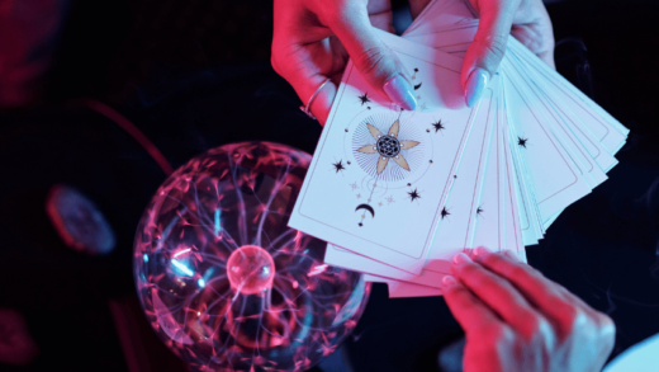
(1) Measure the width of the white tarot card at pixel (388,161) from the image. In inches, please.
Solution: About 3.2 in, judging by the image.
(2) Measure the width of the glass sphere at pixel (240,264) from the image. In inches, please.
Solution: About 5.3 in, judging by the image.
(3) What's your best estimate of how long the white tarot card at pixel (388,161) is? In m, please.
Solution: Maybe 0.125 m.
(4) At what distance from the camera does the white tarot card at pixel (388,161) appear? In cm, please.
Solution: 29.7 cm from the camera.
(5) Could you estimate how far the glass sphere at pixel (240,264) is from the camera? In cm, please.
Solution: Looks like 28.7 cm.
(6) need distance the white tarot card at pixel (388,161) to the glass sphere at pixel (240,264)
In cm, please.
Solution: About 10.4 cm apart.
